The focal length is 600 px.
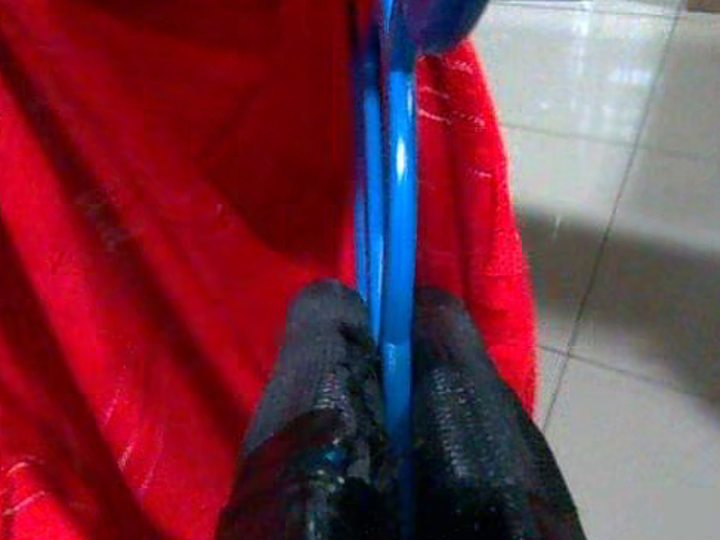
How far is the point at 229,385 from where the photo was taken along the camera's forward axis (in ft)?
0.493

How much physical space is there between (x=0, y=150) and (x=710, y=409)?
1.001 m

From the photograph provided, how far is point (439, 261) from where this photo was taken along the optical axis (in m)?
0.103

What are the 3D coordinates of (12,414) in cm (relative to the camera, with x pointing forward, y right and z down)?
(15.4, -9.0, 3.8)

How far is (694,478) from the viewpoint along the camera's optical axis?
0.858m

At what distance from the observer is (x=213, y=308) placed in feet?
0.482

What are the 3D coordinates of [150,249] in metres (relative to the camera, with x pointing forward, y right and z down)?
(0.144, -0.051, -0.005)

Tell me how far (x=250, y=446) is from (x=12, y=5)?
12.0 cm

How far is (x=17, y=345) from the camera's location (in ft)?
0.502

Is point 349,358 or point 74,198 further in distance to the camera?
point 74,198

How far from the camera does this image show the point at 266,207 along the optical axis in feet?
0.470

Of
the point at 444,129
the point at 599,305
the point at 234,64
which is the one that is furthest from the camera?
the point at 599,305

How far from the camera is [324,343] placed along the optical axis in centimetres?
7.3

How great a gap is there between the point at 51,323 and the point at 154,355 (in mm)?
26

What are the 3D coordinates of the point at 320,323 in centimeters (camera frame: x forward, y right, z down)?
(7.7, -0.5, 0.7)

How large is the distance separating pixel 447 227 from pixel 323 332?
1.37 inches

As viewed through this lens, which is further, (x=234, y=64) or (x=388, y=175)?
(x=234, y=64)

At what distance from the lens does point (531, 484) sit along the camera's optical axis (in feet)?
0.204

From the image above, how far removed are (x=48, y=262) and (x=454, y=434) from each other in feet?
0.387

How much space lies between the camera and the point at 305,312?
0.264 feet

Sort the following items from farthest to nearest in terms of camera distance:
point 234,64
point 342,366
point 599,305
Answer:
1. point 599,305
2. point 234,64
3. point 342,366

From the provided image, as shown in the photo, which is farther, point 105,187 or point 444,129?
point 105,187

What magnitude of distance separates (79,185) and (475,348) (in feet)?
0.353
